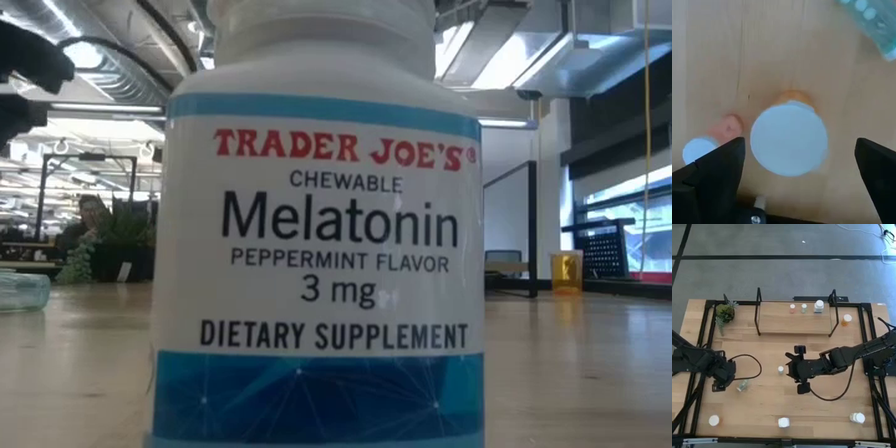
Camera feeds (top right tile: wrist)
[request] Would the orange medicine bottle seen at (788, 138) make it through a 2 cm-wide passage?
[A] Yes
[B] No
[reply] [B] No
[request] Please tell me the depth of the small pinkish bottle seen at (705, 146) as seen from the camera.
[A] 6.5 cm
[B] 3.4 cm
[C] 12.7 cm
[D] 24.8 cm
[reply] [C] 12.7 cm
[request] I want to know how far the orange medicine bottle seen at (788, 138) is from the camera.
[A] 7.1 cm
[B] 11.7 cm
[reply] [B] 11.7 cm
